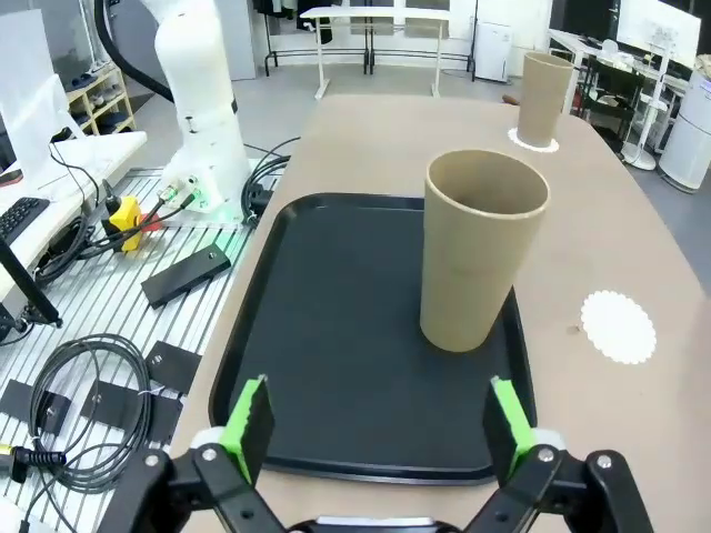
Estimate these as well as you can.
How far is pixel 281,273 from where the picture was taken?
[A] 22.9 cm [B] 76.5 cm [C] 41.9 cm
[C]

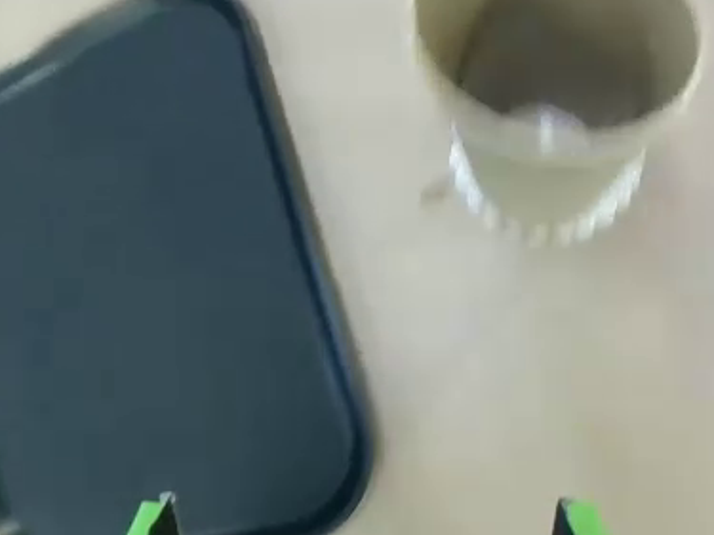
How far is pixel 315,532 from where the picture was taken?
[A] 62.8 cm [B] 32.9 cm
[B]

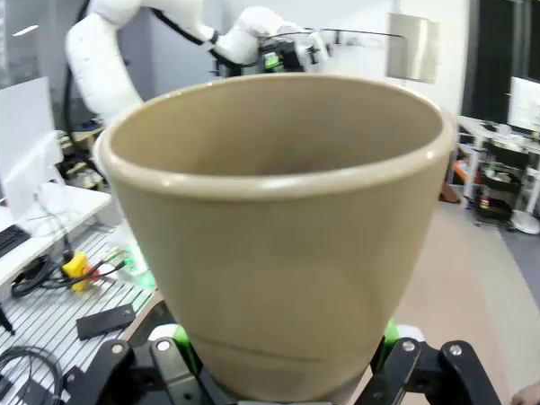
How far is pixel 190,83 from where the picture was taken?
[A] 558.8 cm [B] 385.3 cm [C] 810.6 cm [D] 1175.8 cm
[B]

